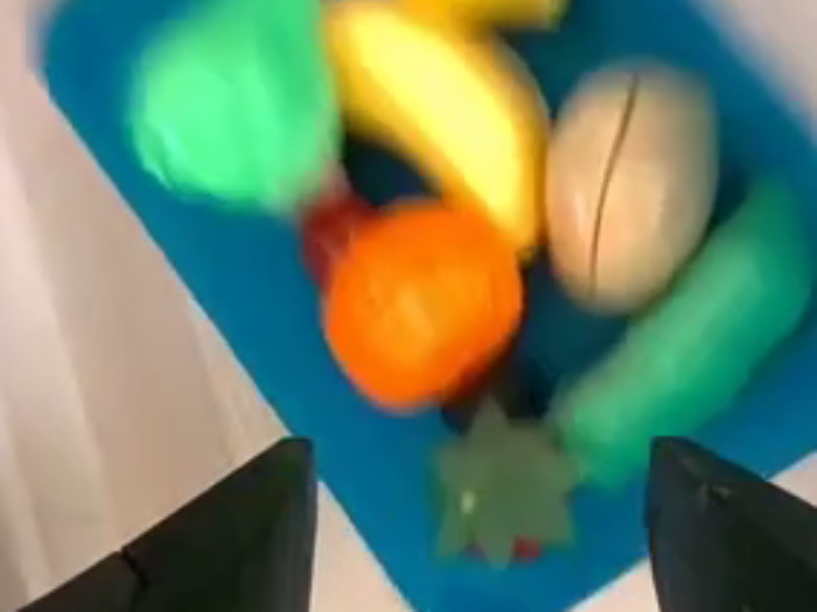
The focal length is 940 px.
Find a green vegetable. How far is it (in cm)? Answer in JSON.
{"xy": [679, 365], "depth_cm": 20.3}
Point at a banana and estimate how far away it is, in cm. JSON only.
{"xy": [437, 90], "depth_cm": 22.2}
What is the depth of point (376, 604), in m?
0.274
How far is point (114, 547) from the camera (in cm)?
30.3
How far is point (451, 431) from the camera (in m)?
0.226
